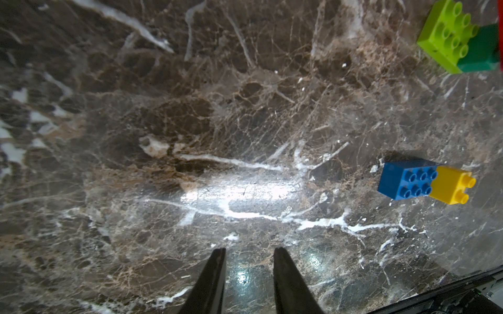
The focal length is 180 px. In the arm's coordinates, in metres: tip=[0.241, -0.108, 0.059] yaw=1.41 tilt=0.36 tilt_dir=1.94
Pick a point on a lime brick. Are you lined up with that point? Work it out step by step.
Lime brick: at (448, 32)
Where the gripper would land: (229, 205)
Error right in the image ≈ 0.190 m
Error up in the image ≈ 0.127 m
Image right, in the arm's axes = (cos(yaw), sin(yaw)) = (cos(1.41), sin(1.41)) = (0.160, 0.987)
Image up, in the arm's axes = (-sin(yaw), cos(yaw)) = (-0.987, 0.160)
Move = error right × image right + error up × image up = 0.190 × (0.160, 0.987) + 0.127 × (-0.987, 0.160) = (-0.095, 0.208) m
New position = tip + move = (0.241, -0.108) + (-0.095, 0.208) = (0.146, 0.100) m
Distance to move = √((-0.095)² + 0.208²) = 0.229 m
Lined up (within 0.02 m)? 0.229 ≥ 0.02, so no
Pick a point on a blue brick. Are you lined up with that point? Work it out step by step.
Blue brick: at (407, 177)
Where the gripper would land: (229, 205)
Error right in the image ≈ 0.169 m
Error up in the image ≈ 0.009 m
Image right, in the arm's axes = (cos(yaw), sin(yaw)) = (cos(1.41), sin(1.41)) = (0.160, 0.987)
Image up, in the arm's axes = (-sin(yaw), cos(yaw)) = (-0.987, 0.160)
Move = error right × image right + error up × image up = 0.169 × (0.160, 0.987) + 0.009 × (-0.987, 0.160) = (0.018, 0.168) m
New position = tip + move = (0.241, -0.108) + (0.018, 0.168) = (0.259, 0.060) m
Distance to move = √(0.018² + 0.168²) = 0.169 m
Lined up (within 0.02 m)? 0.169 ≥ 0.02, so no
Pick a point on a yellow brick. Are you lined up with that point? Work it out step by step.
Yellow brick: at (454, 179)
Where the gripper would land: (229, 205)
Error right in the image ≈ 0.213 m
Error up in the image ≈ 0.007 m
Image right, in the arm's axes = (cos(yaw), sin(yaw)) = (cos(1.41), sin(1.41)) = (0.160, 0.987)
Image up, in the arm's axes = (-sin(yaw), cos(yaw)) = (-0.987, 0.160)
Move = error right × image right + error up × image up = 0.213 × (0.160, 0.987) + 0.007 × (-0.987, 0.160) = (0.027, 0.211) m
New position = tip + move = (0.241, -0.108) + (0.027, 0.211) = (0.268, 0.103) m
Distance to move = √(0.027² + 0.211²) = 0.213 m
Lined up (within 0.02 m)? 0.213 ≥ 0.02, so no
